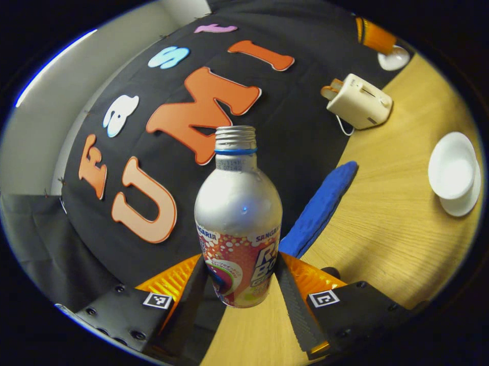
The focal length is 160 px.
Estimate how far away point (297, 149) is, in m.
0.55
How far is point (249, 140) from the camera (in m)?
0.09
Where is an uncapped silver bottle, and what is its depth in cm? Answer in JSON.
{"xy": [237, 214], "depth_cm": 8.5}
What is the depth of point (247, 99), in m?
0.52
